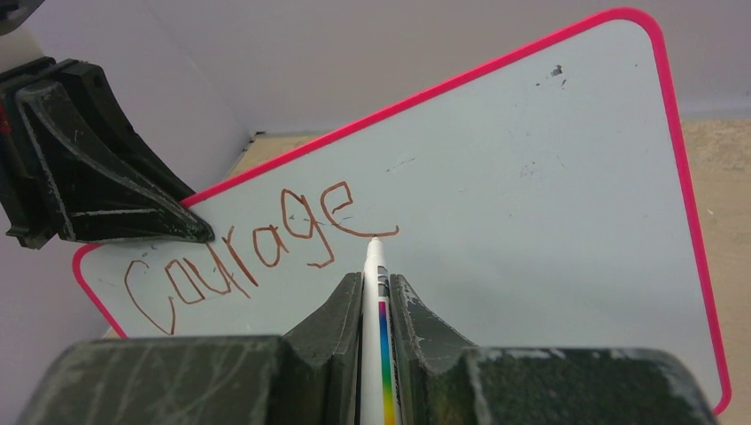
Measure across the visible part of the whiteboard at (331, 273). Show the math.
True size: about 41.4 cm
Edges: (106, 316), (694, 204)
Apparent size = sqrt((694 - 106)^2 + (316 - 204)^2) = 599 px
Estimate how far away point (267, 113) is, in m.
0.866
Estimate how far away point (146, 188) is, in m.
0.240
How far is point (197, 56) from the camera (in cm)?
80.1
